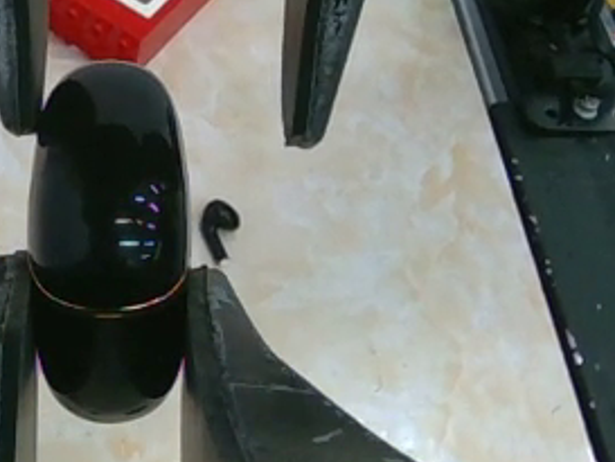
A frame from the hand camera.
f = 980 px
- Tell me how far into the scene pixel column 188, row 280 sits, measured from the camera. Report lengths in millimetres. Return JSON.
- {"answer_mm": 133}
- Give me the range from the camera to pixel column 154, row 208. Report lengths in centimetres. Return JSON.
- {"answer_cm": 12.8}
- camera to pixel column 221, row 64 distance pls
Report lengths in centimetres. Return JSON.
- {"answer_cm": 52.7}
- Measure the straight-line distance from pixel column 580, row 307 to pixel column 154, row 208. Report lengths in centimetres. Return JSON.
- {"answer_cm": 40.6}
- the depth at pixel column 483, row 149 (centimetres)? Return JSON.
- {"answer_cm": 54.4}
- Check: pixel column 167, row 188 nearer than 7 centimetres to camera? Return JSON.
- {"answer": false}
